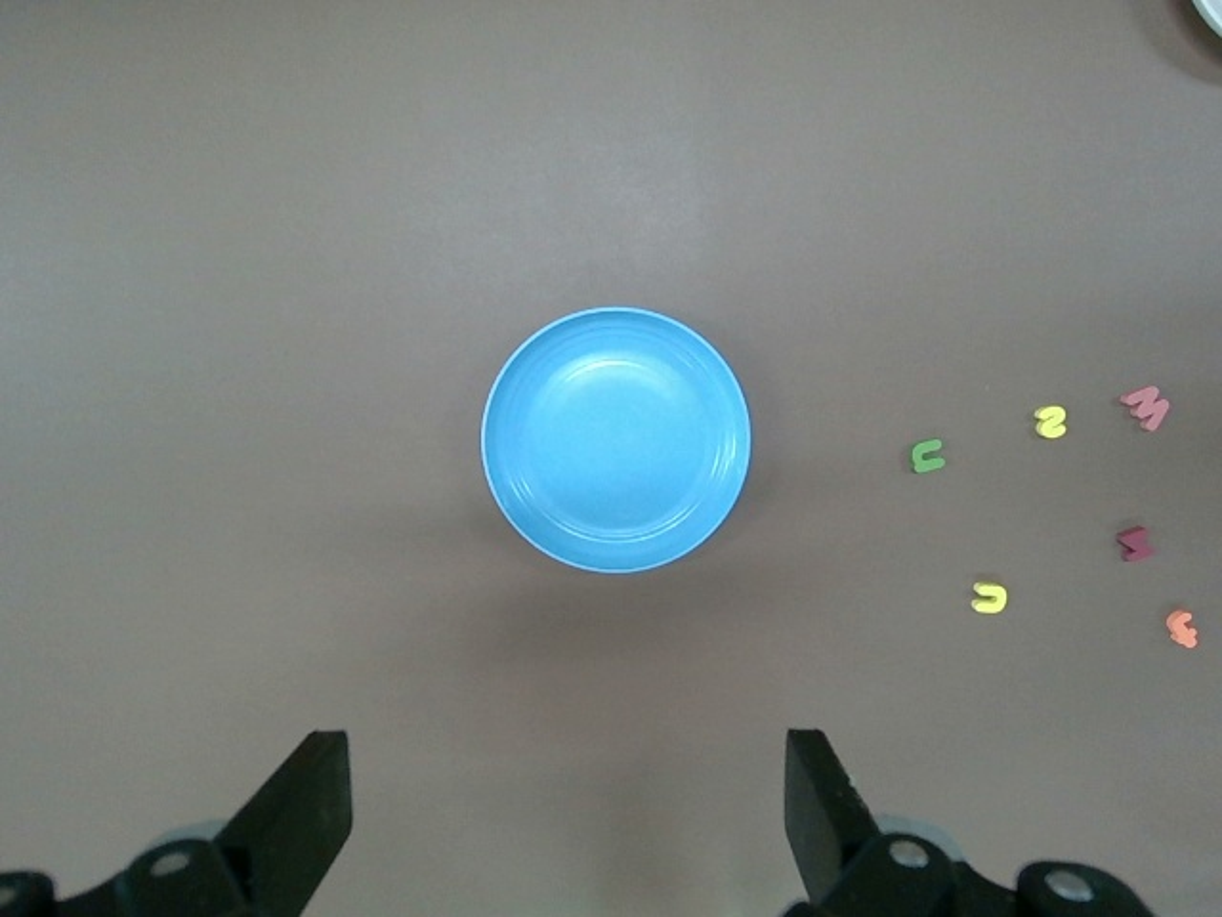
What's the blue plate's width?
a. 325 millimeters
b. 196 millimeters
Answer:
b.
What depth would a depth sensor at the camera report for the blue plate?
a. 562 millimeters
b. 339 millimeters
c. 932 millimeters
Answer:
a.
